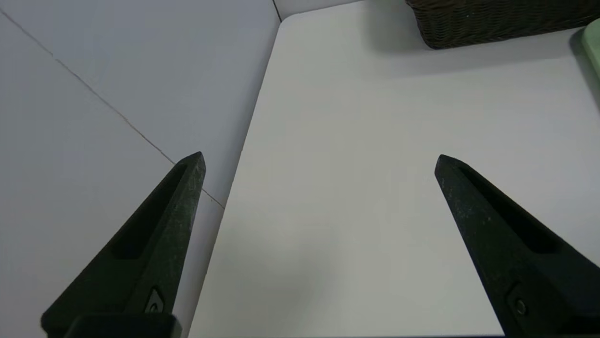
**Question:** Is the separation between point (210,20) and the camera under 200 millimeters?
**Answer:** no

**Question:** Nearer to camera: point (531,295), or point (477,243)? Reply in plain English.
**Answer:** It's point (531,295).

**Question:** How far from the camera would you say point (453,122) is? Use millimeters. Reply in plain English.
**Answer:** Maybe 364 millimeters.

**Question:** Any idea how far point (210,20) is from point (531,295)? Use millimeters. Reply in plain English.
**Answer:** That's roughly 425 millimeters.

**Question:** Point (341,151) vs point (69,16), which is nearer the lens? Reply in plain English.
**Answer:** Should be point (69,16).

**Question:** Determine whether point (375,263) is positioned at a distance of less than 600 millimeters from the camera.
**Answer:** yes

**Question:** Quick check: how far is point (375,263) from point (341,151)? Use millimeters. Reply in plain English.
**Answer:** roughly 145 millimeters

